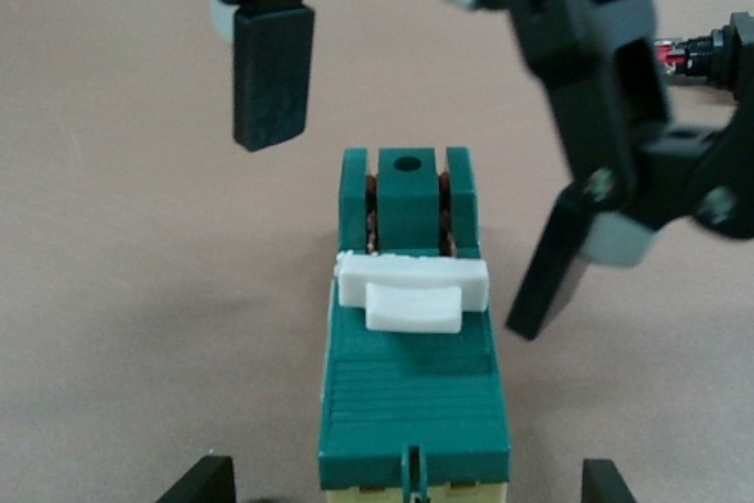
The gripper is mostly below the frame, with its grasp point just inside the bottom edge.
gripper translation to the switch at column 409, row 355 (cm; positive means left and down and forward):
-0.2, -4.1, -1.1
